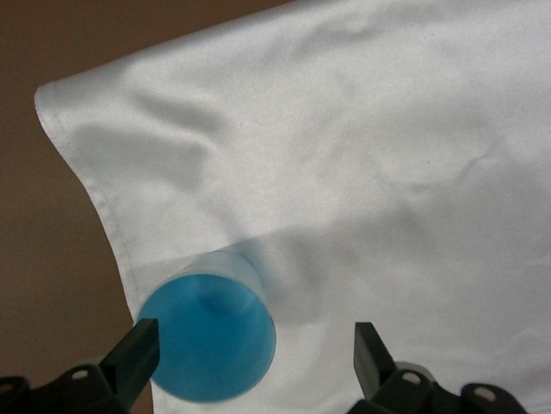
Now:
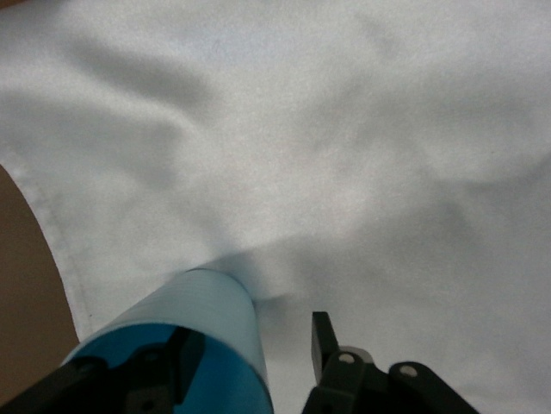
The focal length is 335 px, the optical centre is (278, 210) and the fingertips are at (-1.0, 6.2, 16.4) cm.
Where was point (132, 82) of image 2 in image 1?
[173, 117]
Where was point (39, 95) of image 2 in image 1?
[109, 128]
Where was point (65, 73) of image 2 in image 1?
[128, 113]
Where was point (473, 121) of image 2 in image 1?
[414, 140]
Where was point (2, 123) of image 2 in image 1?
[82, 148]
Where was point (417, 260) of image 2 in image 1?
[378, 242]
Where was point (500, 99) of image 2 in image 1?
[431, 124]
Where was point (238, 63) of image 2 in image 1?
[246, 102]
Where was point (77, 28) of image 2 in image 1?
[137, 82]
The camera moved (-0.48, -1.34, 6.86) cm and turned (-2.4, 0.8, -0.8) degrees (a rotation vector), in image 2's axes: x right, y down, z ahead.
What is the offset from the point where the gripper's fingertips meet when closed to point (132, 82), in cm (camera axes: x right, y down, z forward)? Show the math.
Same point in image 1: (173, 117)
Lens distortion: small
Without the rotation = (173, 117) rotated by (2.4, -0.8, 0.8) degrees = (168, 100)
Shift in x = 168 - 132 = 36 px
Pixels from centre = 168 - 278 = -110 px
Depth = (focal length × move right - pixels from centre × move ahead) / shift = (335 × (-0.48) - (-110) × 6.86) / 36 = (-160.8 - (-754.6)) / 36 = 593.8 / 36 = 16.5 cm
Right of the camera = (x - centre x) × depth / focal length = (132 - 278) × 16.5 / 335 = -7.2 cm
Down from the camera = (y - centre y) × depth / focal length = (82 - 210) × 16.5 / 335 = -6.3 cm
From the fingertips = (right, down, depth) - fingertips = (-7.2, -6.3, 16.5) - (-1.0, 6.2, 16.4) = (-6.2, -12.5, 0.1) cm
Between the fingers? no
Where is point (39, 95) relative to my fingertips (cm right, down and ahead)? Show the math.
Same point in image 1: (109, 128)
Lens distortion: small
Without the rotation = (109, 128) rotated by (2.4, -0.8, 0.8) degrees = (102, 110)
Shift in x = 102 - 39 = 63 px
Pixels from centre = 102 - 278 = -176 px
Depth = (focal length × move right - pixels from centre × move ahead) / shift = (335 × (-0.48) - (-176) × 6.86) / 63 = (-160.8 - (-1207.36)) / 63 = 1046.56 / 63 = 16.6 cm
Right of the camera ≈ -12.0 cm
Down from the camera ≈ -5.8 cm
From the fingertips = (right, down, depth) - fingertips = (-12.0, -5.8, 16.6) - (-1.0, 6.2, 16.4) = (-11.0, -12.0, 0.2) cm
Between the fingers? no
